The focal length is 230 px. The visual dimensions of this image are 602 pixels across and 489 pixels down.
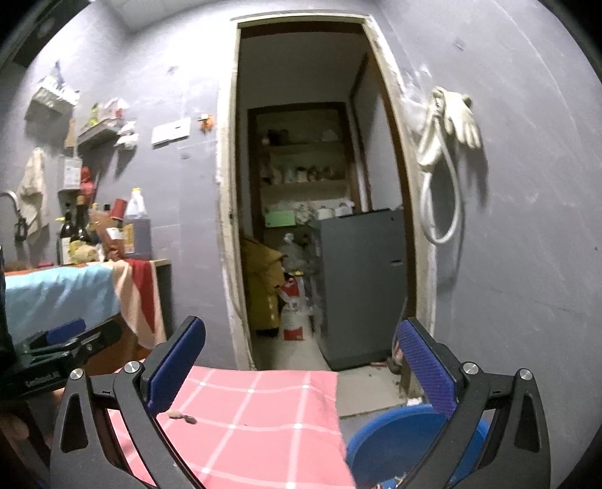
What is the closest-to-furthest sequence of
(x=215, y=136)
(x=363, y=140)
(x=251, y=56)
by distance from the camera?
(x=215, y=136)
(x=251, y=56)
(x=363, y=140)

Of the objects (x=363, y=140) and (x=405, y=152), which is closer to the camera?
(x=405, y=152)

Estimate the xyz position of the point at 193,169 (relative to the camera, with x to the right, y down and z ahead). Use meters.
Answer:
(-0.382, -0.294, 0.745)

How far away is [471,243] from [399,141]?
0.50 meters

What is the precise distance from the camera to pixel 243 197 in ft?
6.49

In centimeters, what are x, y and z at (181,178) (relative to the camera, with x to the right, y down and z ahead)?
(-43.2, -26.4, 74.5)

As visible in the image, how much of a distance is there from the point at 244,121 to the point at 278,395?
7.380 feet

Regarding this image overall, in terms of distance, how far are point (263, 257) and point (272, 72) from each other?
1.52 m

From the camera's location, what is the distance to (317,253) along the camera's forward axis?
1225mm

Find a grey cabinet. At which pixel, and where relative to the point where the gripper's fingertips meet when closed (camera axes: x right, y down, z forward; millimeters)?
(361,285), offset (314, 142, 1008)

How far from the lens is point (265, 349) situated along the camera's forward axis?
5.104ft

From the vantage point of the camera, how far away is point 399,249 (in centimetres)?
115.6

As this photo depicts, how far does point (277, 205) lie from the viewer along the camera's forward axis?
2.03m

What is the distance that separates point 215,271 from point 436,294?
2.691 ft

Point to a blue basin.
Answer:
[395,440]

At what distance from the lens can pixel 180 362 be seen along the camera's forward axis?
79 mm

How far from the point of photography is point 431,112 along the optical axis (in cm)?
58.8

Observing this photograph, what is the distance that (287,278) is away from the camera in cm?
174.4
